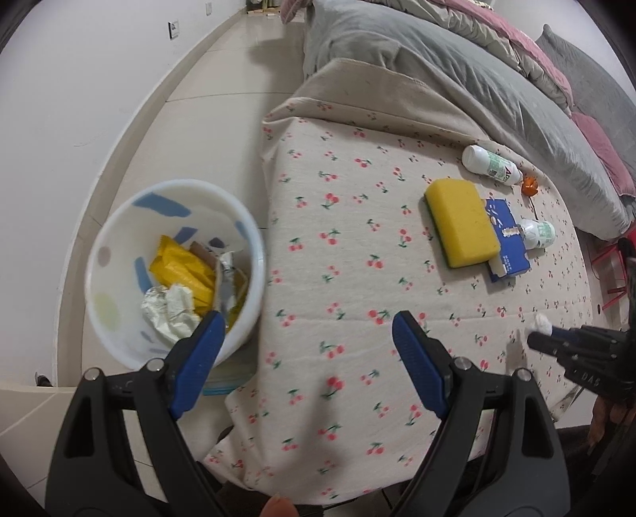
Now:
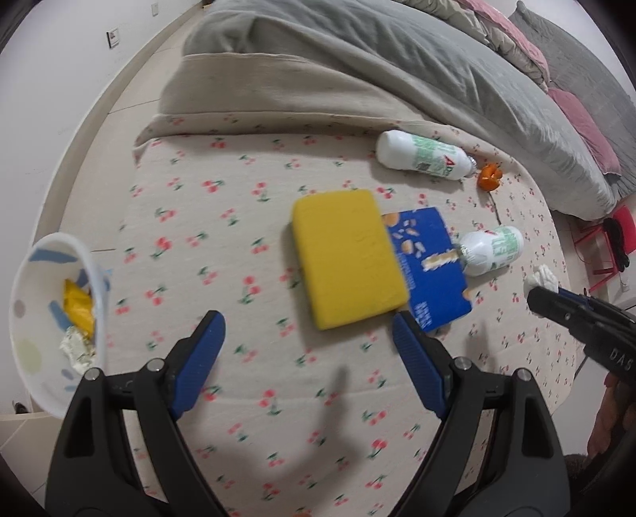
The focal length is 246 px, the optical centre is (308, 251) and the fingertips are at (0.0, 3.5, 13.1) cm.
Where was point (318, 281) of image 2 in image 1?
[458, 231]
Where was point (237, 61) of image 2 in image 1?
[388, 75]
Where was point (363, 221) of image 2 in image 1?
[472, 200]
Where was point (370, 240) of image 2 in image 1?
[478, 211]
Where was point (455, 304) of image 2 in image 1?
[521, 260]
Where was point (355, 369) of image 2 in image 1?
[469, 301]
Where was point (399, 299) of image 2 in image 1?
[496, 249]
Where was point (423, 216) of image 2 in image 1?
[498, 204]
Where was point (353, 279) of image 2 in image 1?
[474, 233]
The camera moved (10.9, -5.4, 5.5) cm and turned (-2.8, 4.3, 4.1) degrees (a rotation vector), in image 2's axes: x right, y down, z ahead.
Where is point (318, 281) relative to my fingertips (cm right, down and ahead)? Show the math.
Same point in image 1: (458, 231)
Lens distortion: too large to triangulate
Estimated depth ≈ 14.1 cm
Right of the camera = (x - centre x) * depth / focal length = (318 - 308) * 14.1 / 246 = 0.6 cm
Down from the camera = (y - centre y) * depth / focal length = (281 - 251) * 14.1 / 246 = 1.7 cm
From the fingertips = (right, down, depth) - fingertips = (0.6, 1.7, 14.1) - (0.0, 3.5, 13.1) = (0.6, -1.8, 1.0) cm
Between the fingers? maybe
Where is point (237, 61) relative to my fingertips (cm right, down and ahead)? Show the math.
Same point in image 1: (388, 75)
Lens distortion: too large to triangulate
Estimated depth ≈ 13.9 cm
Right of the camera ≈ -5.4 cm
Down from the camera ≈ -14.5 cm
From the fingertips = (right, down, depth) - fingertips = (-5.4, -14.5, 13.9) - (0.0, 3.5, 13.1) = (-5.4, -18.0, 0.8) cm
Between the fingers? no
